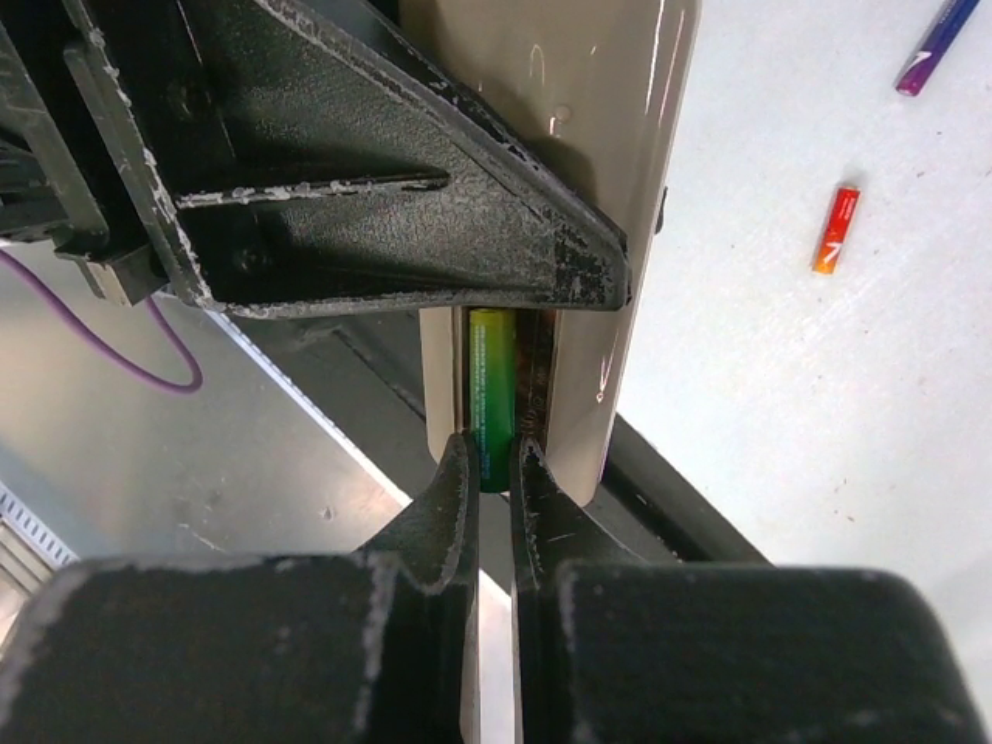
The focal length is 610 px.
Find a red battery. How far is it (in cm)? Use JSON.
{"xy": [842, 213], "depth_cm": 30.4}
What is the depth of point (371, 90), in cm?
9.7
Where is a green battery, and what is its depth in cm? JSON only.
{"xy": [490, 326], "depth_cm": 12.8}
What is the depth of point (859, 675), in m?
0.030
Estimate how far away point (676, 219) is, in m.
0.337
